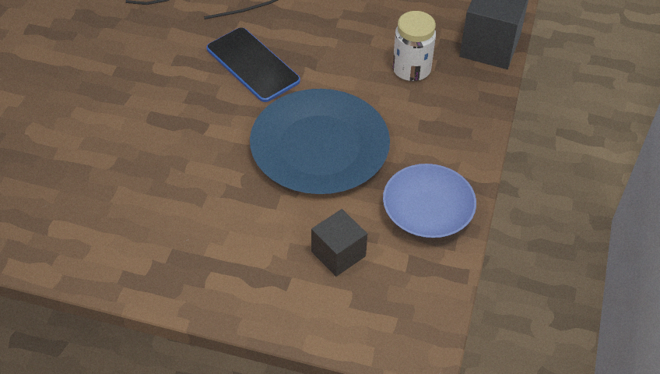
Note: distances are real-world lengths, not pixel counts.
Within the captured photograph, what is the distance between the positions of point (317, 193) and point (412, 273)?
0.172 meters

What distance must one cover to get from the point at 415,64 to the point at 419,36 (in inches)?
2.12

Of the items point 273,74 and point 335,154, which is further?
point 273,74

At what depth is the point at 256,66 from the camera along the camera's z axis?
1.482 m

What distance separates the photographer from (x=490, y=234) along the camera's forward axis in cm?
230.2

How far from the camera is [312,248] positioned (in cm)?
127.1

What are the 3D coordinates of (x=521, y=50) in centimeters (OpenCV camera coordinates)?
(30.3, -21.6, 152.6)

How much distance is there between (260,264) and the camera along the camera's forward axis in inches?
49.79

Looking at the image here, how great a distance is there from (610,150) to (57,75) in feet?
4.964

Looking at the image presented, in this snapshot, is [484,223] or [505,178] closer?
[484,223]

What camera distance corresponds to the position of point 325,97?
4.714 feet

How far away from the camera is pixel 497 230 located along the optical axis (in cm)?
231.0

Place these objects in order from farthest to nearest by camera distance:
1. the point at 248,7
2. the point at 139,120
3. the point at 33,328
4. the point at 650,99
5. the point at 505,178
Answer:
the point at 650,99, the point at 505,178, the point at 33,328, the point at 248,7, the point at 139,120

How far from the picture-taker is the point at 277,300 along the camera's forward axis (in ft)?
4.038

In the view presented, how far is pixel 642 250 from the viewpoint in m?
1.830

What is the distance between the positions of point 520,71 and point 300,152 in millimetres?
379

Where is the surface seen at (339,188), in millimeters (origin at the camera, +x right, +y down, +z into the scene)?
(13, 3, 1325)
